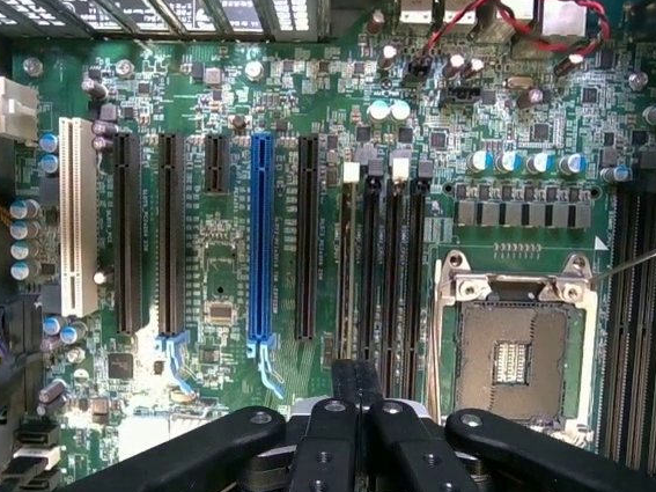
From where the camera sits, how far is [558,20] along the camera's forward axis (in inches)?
6.75

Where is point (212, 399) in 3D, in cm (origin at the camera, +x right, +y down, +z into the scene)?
(-5.4, 7.2, 21.1)

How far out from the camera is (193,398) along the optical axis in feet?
0.692

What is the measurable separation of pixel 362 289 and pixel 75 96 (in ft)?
0.507

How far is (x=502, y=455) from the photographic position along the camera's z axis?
0.308ft

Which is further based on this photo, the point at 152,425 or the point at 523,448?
the point at 152,425

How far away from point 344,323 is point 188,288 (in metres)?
0.073

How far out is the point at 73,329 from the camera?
0.199 m

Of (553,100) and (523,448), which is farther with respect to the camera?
(553,100)

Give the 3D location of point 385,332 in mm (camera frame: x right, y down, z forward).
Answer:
(26, 39, 207)

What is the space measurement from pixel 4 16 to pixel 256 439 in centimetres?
19.3

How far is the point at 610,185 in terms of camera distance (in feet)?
0.677

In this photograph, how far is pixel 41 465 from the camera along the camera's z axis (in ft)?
0.660

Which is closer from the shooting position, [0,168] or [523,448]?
[523,448]

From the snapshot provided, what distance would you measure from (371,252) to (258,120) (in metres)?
0.077

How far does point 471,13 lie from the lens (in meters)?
0.183

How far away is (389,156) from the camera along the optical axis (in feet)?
0.663

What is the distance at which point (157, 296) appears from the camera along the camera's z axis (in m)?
0.206

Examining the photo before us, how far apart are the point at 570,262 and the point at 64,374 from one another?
24.0cm

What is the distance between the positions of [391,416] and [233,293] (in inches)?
4.60

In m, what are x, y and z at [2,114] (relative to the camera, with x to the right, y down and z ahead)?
(-0.129, -0.053, 0.176)
